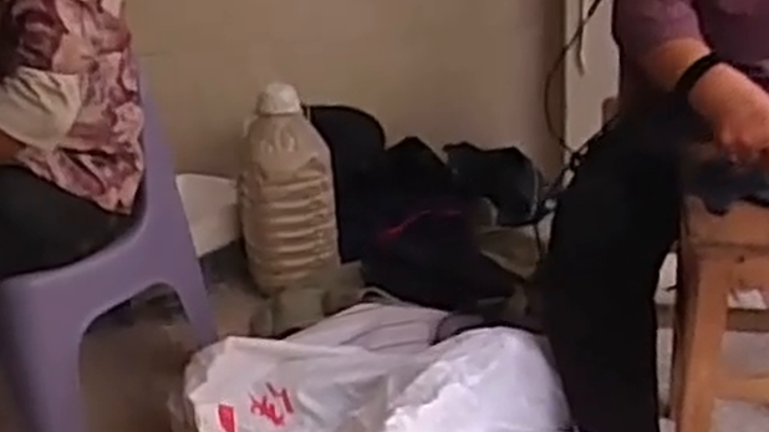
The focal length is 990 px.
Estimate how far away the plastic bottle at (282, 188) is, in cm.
190.2
